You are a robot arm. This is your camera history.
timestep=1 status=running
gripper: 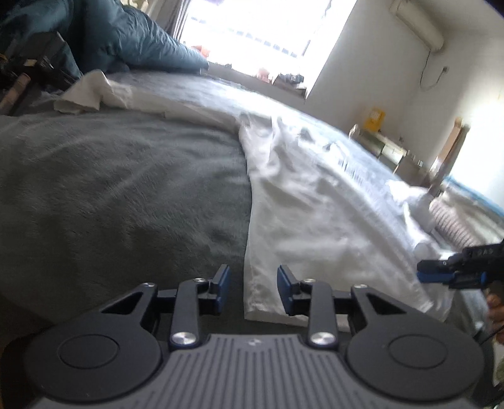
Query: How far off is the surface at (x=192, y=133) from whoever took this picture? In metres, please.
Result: 0.36
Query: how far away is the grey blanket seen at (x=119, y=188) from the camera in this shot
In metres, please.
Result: 0.18
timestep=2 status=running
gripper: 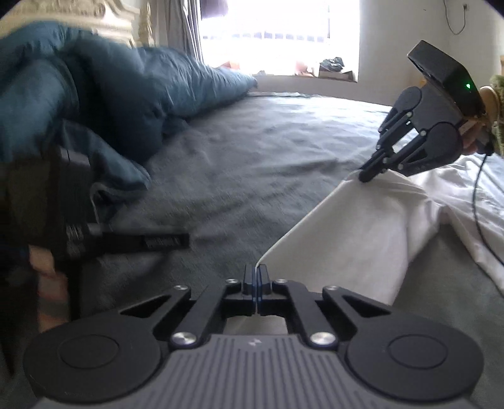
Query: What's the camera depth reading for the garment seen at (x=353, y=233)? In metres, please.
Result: 0.23
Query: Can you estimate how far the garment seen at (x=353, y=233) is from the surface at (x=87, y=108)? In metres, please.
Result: 0.48
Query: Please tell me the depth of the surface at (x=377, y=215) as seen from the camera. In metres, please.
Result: 0.25
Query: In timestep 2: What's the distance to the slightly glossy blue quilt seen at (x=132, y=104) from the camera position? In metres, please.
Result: 0.37
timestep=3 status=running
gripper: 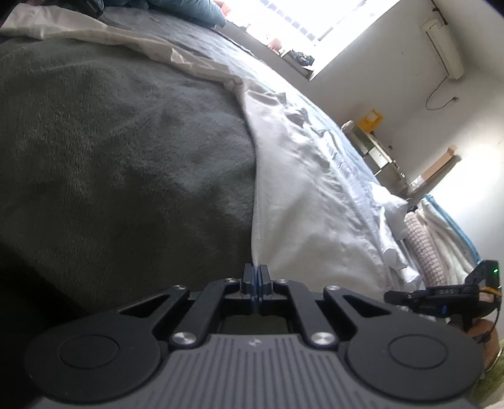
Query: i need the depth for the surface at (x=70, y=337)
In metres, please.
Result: 0.05
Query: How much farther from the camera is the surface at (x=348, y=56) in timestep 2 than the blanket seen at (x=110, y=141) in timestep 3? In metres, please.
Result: 1.71
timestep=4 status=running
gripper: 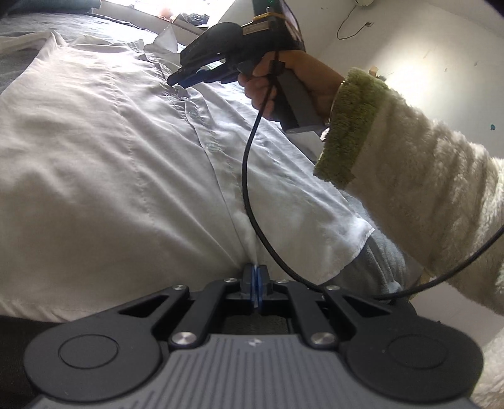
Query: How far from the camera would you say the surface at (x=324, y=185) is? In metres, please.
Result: 0.33
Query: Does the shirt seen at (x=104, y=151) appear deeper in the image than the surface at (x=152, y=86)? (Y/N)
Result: N
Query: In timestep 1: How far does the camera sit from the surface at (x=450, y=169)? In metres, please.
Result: 1.59
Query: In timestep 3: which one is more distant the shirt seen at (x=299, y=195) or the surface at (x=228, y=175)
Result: shirt seen at (x=299, y=195)
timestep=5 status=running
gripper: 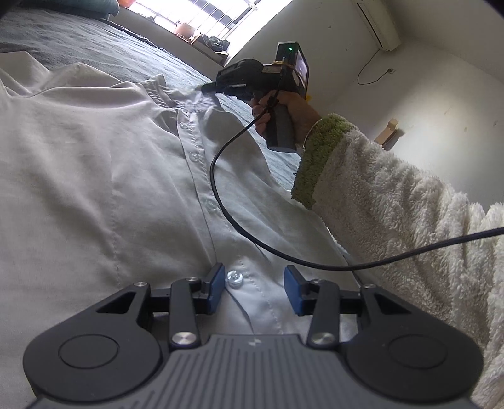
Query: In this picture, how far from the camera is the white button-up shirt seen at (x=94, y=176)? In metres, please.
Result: 0.12
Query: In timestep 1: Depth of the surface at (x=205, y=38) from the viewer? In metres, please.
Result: 2.31
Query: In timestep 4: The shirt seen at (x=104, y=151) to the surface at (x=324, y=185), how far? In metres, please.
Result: 0.29
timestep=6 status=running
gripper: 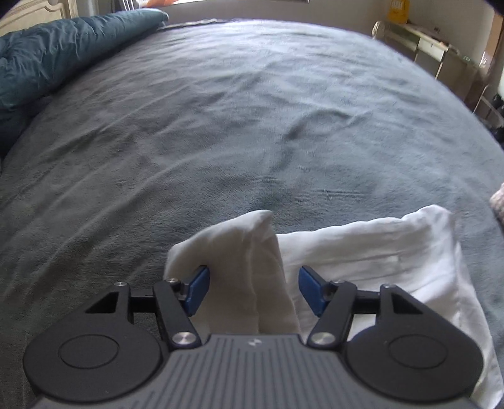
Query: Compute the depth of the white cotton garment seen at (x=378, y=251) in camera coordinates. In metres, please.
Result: 0.20
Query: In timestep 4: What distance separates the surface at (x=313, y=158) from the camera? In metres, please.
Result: 0.46
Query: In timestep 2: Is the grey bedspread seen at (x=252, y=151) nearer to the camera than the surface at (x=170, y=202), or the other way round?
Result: surface at (x=170, y=202)
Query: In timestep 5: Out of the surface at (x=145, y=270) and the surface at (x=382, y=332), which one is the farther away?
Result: surface at (x=145, y=270)
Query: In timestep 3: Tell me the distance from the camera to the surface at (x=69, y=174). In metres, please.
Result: 0.11
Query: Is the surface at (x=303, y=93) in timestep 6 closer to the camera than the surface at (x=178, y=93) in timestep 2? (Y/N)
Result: Y
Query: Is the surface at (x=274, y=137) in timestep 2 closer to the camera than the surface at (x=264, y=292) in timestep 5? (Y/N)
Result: N
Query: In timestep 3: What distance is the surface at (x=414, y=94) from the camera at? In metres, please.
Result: 2.03
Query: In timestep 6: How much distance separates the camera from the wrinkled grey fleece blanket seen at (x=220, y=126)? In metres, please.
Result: 0.34
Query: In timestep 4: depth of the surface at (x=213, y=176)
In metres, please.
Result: 0.18
